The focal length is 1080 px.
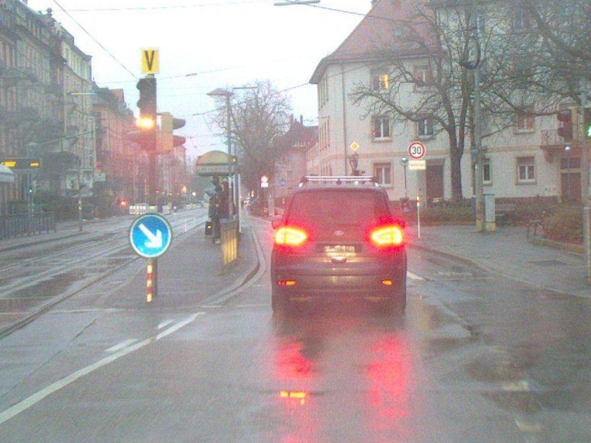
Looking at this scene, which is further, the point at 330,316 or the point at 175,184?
the point at 175,184

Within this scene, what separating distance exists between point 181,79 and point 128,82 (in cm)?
83

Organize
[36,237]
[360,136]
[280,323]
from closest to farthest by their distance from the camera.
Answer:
[280,323] < [36,237] < [360,136]

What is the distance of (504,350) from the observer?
414 inches

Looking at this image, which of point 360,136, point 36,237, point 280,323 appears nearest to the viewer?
point 280,323

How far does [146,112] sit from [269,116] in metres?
1.86

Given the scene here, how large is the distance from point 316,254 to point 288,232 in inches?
18.6

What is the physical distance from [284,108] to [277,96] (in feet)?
1.32

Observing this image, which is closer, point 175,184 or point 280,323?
point 280,323

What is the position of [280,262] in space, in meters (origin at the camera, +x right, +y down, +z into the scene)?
(-0.19, 0.49, 13.71)

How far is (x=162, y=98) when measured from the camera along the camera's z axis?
668 inches

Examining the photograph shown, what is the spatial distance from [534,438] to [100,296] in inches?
405

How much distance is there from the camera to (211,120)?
16.6 metres

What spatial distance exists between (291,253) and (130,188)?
11.6ft

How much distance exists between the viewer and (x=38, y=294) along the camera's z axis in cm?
1575

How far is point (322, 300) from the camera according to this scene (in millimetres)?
13646

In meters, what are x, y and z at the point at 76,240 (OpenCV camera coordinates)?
(-3.20, 0.26, 15.96)

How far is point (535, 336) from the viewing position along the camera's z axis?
37.6ft

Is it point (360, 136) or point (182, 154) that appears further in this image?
point (360, 136)

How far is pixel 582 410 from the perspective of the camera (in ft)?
24.8

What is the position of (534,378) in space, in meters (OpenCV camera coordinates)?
(1.98, 1.24, 8.89)

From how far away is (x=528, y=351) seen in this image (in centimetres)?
1043

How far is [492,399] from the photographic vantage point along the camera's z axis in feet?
27.1
